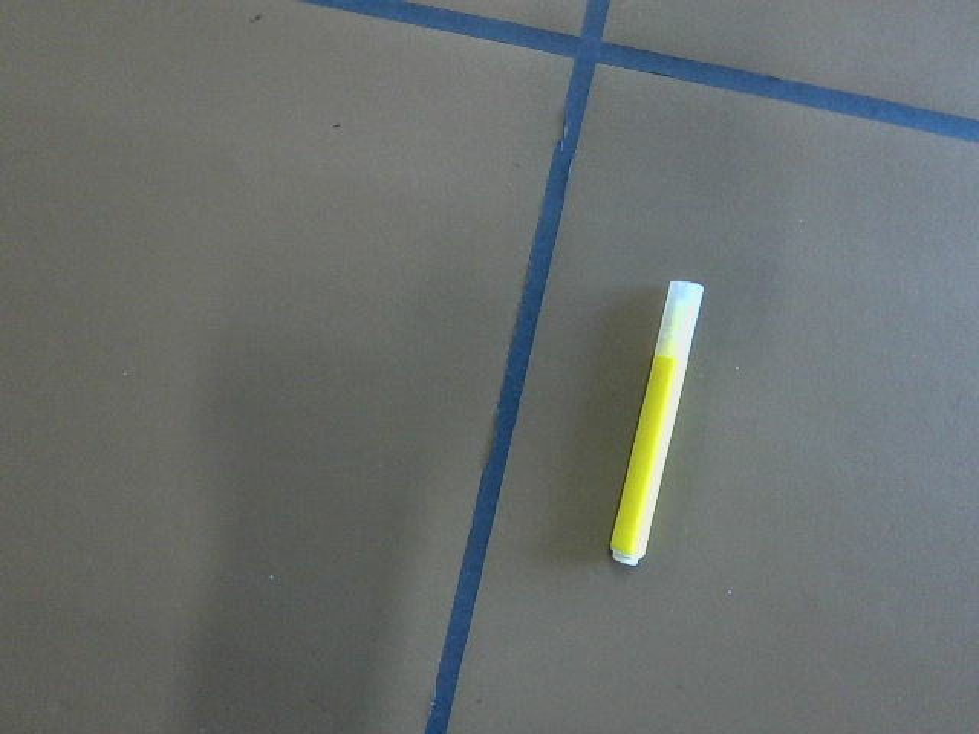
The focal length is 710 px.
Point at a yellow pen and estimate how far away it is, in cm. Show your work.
Location: (644, 474)
Edges: (624, 562), (687, 282)
Span in the image = √((687 - 624)² + (562 - 282)²) = 287 px
Physical span ≈ 13.2 cm
Depth = focal length · physical span / span in the image = 710 · 13.2 / 287 = 32.7 cm
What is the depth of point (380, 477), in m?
0.34
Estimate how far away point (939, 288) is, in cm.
33.2
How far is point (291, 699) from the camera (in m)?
0.34
